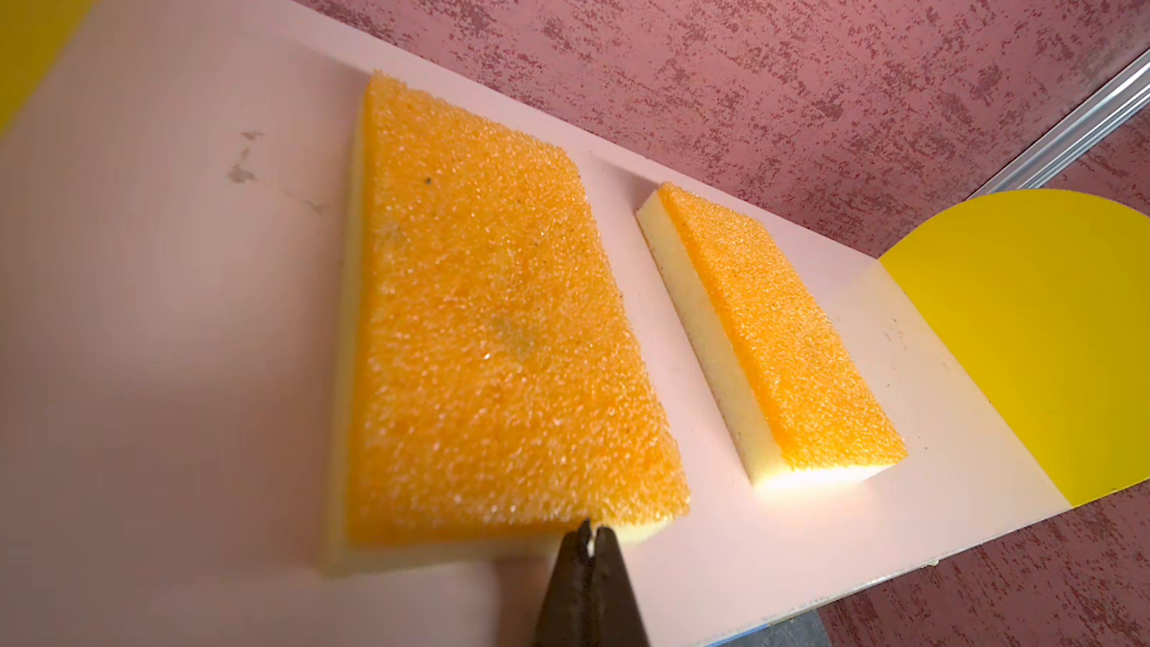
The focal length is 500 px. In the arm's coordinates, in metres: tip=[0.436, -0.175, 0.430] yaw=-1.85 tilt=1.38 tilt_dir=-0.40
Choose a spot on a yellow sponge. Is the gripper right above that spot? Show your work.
Yellow sponge: at (503, 434)
Spot straight below the gripper: (555, 582)
Error right in the picture ~ -0.022 m
Error up in the picture ~ 0.015 m
Picture right, in the arm's axes = (cos(yaw), sin(yaw)) = (cos(-1.85), sin(-1.85)) = (-0.276, -0.961)
Picture up, in the arm's axes = (-sin(yaw), cos(yaw)) = (0.961, -0.276)
Move = error right * picture right + error up * picture up = -0.022 * (-0.276, -0.961) + 0.015 * (0.961, -0.276) = (0.020, 0.017) m
Target = tip + move = (0.436, -0.175) + (0.020, 0.017) = (0.456, -0.158) m
Distance to move = sqrt(0.020**2 + 0.017**2) = 0.026 m
Lined up (within 0.02 m)? 0.026 >= 0.02, so no
